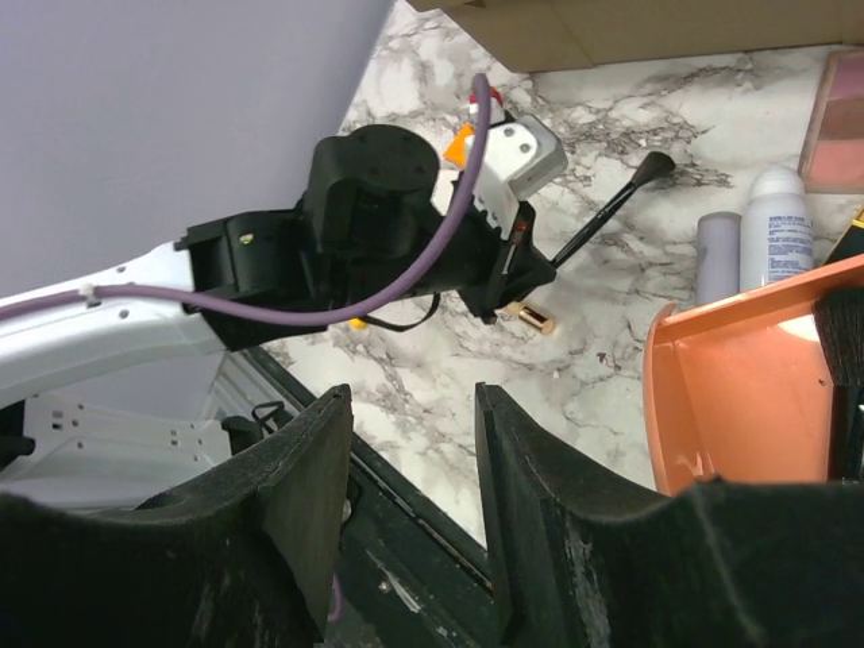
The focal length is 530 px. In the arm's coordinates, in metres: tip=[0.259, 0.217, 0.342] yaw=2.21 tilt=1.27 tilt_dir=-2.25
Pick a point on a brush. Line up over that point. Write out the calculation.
Brush: at (839, 311)
Going straight down, the gripper lands at: (705, 454)
Offset right in the picture ≈ 0.099 m
Offset up in the picture ≈ 0.039 m
Picture right, in the arm's axes = (cos(yaw), sin(yaw)) = (cos(2.21), sin(2.21)) = (-0.597, 0.803)
Picture up, in the arm's axes = (-sin(yaw), cos(yaw)) = (-0.803, -0.597)
Move = offset right × picture right + offset up × picture up = 0.099 × (-0.597, 0.803) + 0.039 × (-0.803, -0.597) = (-0.090, 0.056) m
Target = tip + move = (0.259, 0.217) + (-0.090, 0.056) = (0.169, 0.273) m
Length of the move = √((-0.090)² + 0.056²) = 0.106 m
Lined up already (within 0.02 m)? 0.106 ≥ 0.02, so no
